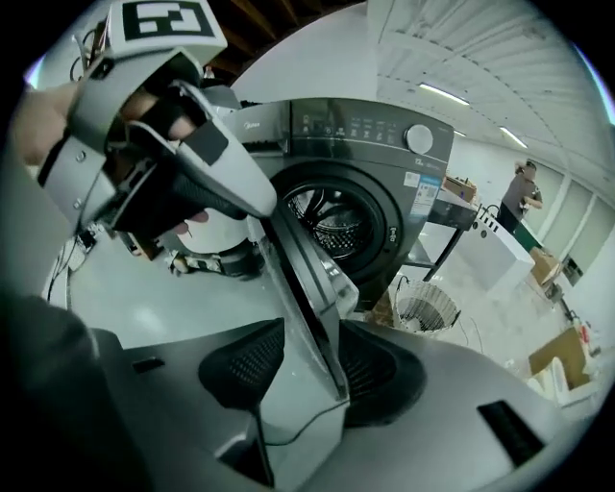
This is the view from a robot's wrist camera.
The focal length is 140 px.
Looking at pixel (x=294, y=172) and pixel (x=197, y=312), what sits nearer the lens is pixel (x=294, y=172).
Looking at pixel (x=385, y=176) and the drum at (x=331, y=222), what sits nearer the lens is pixel (x=385, y=176).
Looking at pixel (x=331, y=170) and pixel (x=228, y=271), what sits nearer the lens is pixel (x=331, y=170).
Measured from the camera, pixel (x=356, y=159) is 30 cm away.
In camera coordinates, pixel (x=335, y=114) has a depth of 25 cm.
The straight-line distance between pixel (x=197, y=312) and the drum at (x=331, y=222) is 115 cm.
